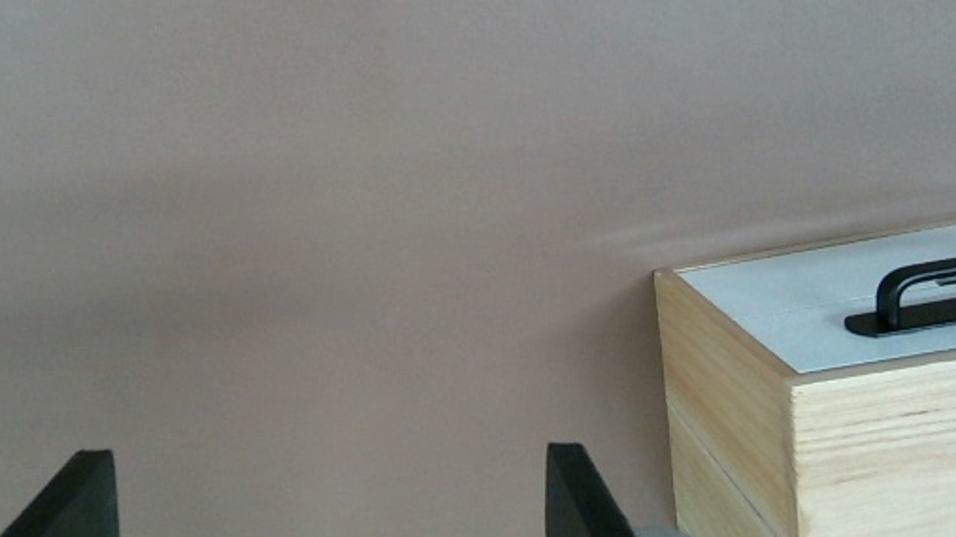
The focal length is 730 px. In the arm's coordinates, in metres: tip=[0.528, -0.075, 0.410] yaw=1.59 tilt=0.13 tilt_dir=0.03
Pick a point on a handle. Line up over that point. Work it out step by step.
Handle: at (889, 319)
Where the gripper would land: (366, 148)
Gap right in the image ≈ 0.311 m
Gap up in the image ≈ -0.080 m
Image right, in the arm's axes = (cos(yaw), sin(yaw)) = (cos(1.59), sin(1.59)) = (-0.019, 1.000)
Image up, in the arm's axes = (-sin(yaw), cos(yaw)) = (-1.000, -0.019)
Move = gap right × image right + gap up × image up = 0.311 × (-0.019, 1.000) + (-0.080) × (-1.000, -0.019) = (0.074, 0.313) m
New position = tip + move = (0.528, -0.075) + (0.074, 0.313) = (0.602, 0.238) m
Distance to move = √(0.074² + 0.313²) = 0.322 m
Lined up before the move (within 0.02 m)? 0.322 ≥ 0.02, so no
